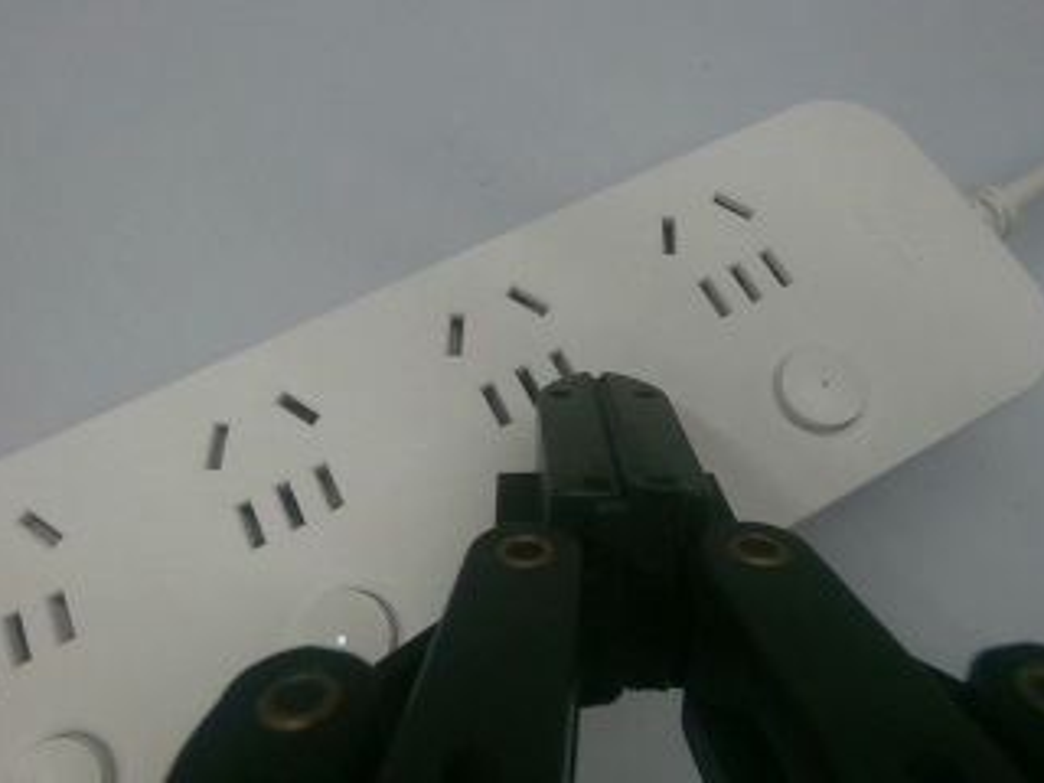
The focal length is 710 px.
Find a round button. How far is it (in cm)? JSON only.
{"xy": [823, 393], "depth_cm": 11.4}
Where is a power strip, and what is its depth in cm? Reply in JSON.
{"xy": [243, 523], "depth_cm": 10.8}
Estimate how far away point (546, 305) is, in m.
0.121
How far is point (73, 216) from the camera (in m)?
0.164
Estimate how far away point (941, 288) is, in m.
0.122
